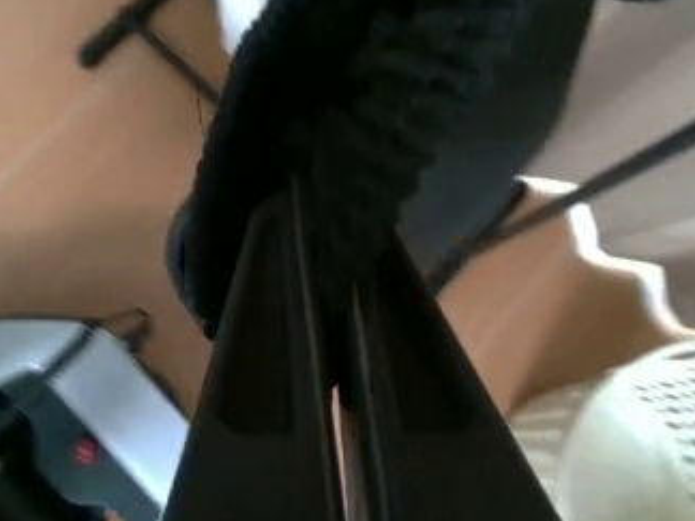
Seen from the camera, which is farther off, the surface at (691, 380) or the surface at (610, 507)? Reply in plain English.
The surface at (610, 507).
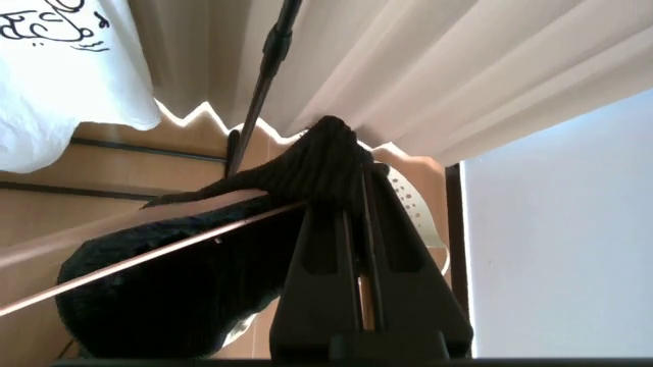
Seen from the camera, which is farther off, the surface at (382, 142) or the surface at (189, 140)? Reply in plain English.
The surface at (382, 142).
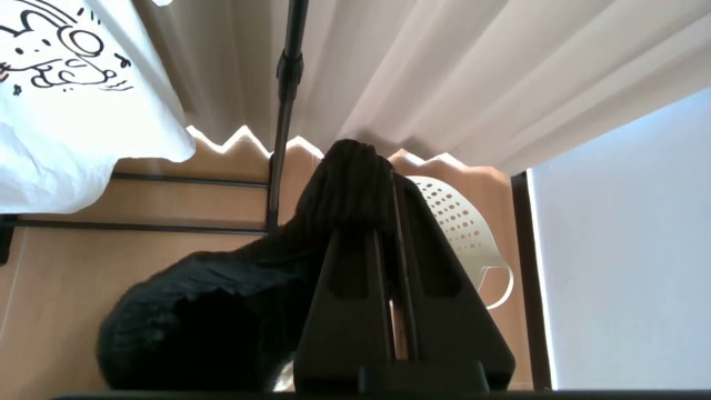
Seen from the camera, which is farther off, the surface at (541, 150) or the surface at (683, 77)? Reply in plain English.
The surface at (541, 150).
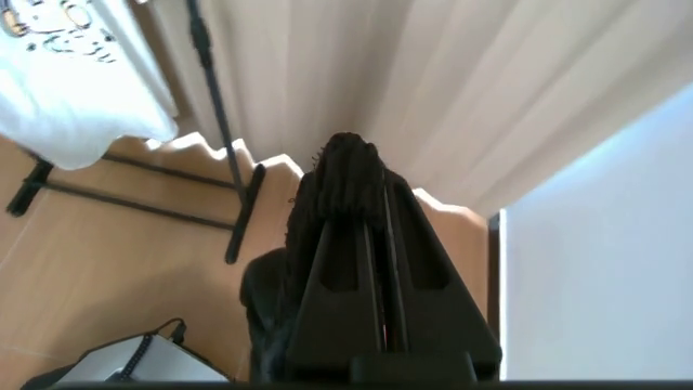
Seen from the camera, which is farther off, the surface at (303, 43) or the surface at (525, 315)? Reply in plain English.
The surface at (525, 315).
